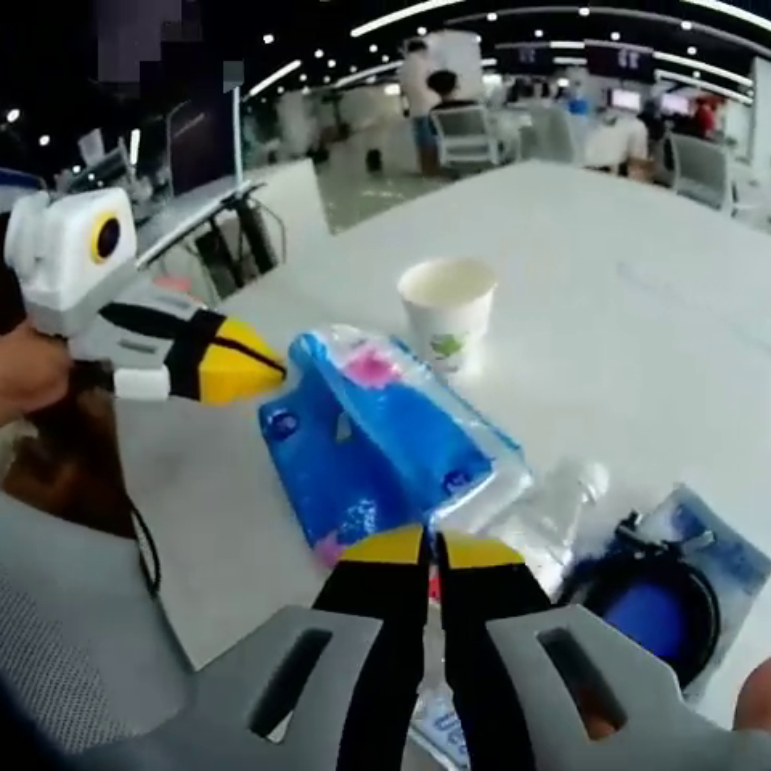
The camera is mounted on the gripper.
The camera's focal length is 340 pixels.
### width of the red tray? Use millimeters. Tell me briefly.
This photo doesn't show any red tray.

